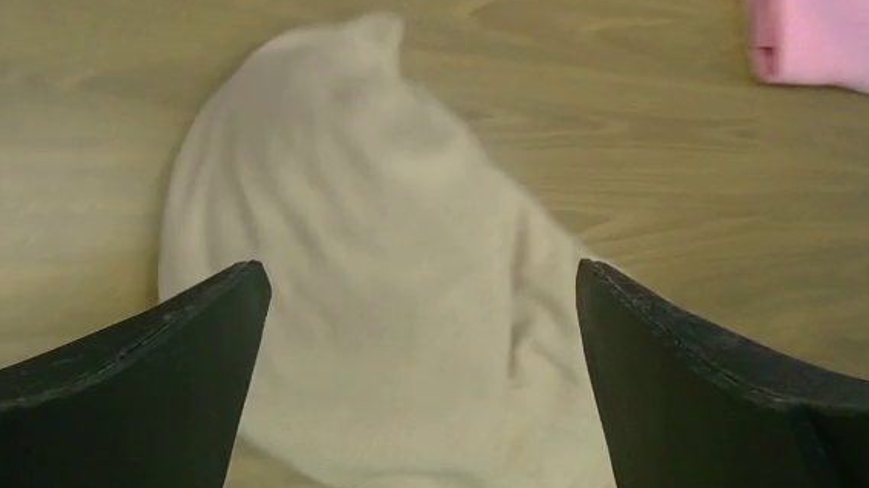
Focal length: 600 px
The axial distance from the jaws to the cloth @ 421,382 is 7.4 cm.
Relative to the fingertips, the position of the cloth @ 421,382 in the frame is lower.
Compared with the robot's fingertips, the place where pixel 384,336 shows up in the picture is lower.
